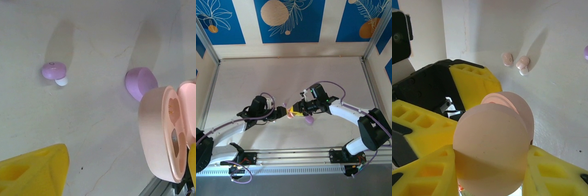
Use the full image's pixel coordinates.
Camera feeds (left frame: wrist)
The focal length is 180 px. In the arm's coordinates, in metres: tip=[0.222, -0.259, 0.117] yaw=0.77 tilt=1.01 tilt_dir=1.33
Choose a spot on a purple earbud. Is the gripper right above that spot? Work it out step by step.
Purple earbud: at (54, 70)
Where the gripper would land: (34, 128)
Error right in the picture ≈ 0.009 m
Error up in the picture ≈ 0.050 m
Picture right, in the arm's axes = (cos(yaw), sin(yaw)) = (cos(0.77), sin(0.77)) = (0.718, 0.696)
Picture up, in the arm's axes = (-sin(yaw), cos(yaw)) = (-0.696, 0.718)
Move = error right * picture right + error up * picture up = 0.009 * (0.718, 0.696) + 0.050 * (-0.696, 0.718) = (-0.028, 0.042) m
Goal = tip + move = (0.222, -0.259) + (-0.028, 0.042) = (0.194, -0.217) m
Length of the move = sqrt((-0.028)^2 + 0.042^2) = 0.050 m
Lined up (within 0.02 m)? 0.050 >= 0.02, so no
